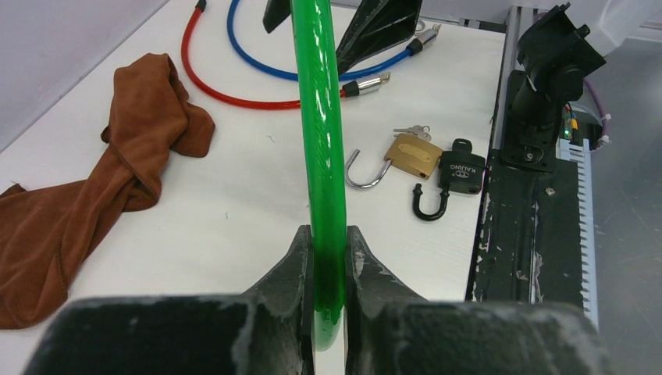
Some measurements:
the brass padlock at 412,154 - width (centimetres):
6.5
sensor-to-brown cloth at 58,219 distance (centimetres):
43.8
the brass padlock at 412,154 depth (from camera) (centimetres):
46.1
